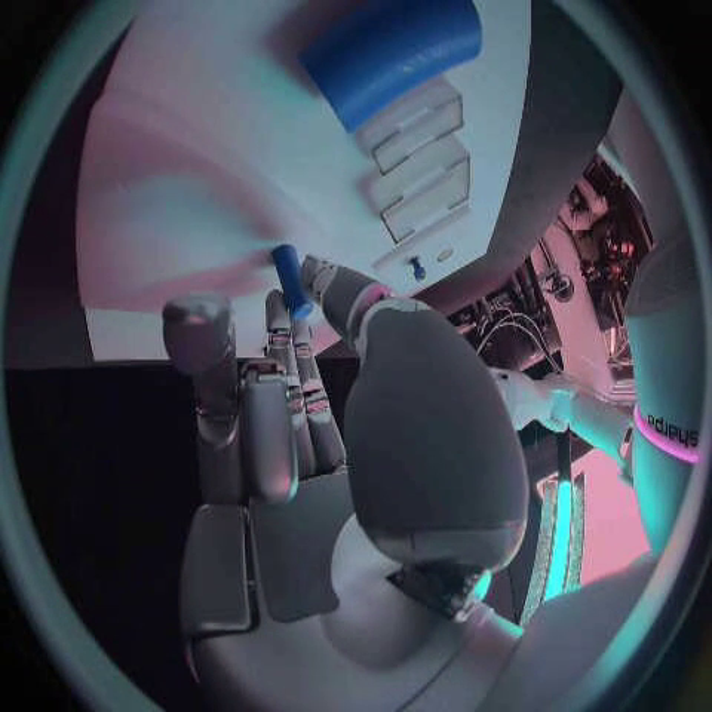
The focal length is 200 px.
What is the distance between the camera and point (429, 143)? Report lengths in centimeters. 8.4
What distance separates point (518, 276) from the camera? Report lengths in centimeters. 52.9
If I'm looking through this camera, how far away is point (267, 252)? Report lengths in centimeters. 13.4
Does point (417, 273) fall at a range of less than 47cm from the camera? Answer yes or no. Yes.
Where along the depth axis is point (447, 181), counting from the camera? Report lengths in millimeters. 108
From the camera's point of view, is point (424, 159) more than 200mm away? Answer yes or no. No.
